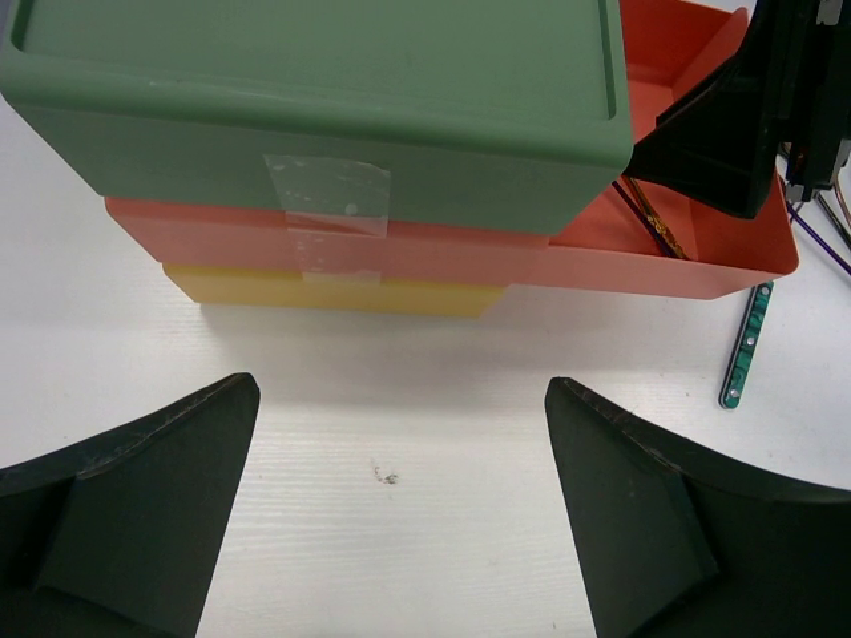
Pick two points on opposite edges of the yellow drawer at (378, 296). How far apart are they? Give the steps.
True size ≈ 19.1 cm
Opposite edges: (173, 283), (492, 304)
Size in pixels = √((492 - 173)² + (304 - 283)²) = 320 px
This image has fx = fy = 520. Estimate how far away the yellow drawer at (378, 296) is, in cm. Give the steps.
Depth = focal length · true size / size in pixels = 520 · 19.1 / 320 = 31.0 cm
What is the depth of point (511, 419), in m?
0.36
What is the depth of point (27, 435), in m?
0.32
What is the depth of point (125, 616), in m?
0.09
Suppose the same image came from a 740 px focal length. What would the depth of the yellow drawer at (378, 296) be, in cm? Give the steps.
Depth = focal length · true size / size in pixels = 740 · 19.1 / 320 = 44.2 cm
